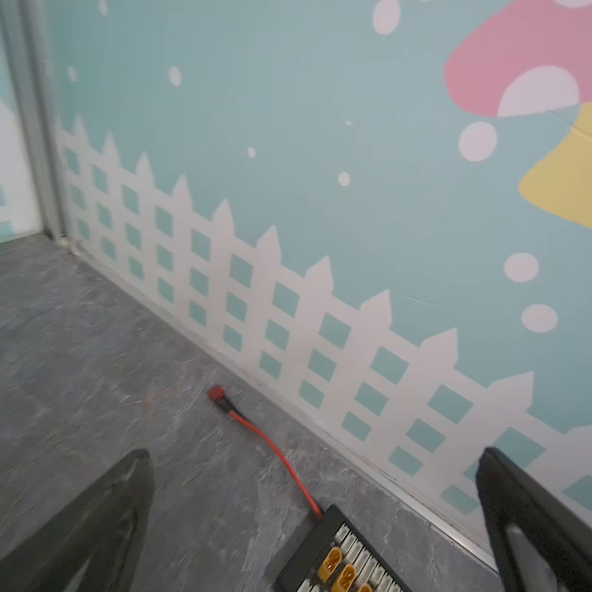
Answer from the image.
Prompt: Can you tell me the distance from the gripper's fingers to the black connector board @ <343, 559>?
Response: 20.6 cm

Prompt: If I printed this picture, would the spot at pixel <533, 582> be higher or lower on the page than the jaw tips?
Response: lower

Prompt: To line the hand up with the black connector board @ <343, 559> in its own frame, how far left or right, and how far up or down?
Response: right: 1.4 cm, down: 19.1 cm

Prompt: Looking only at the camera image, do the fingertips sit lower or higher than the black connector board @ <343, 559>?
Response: higher

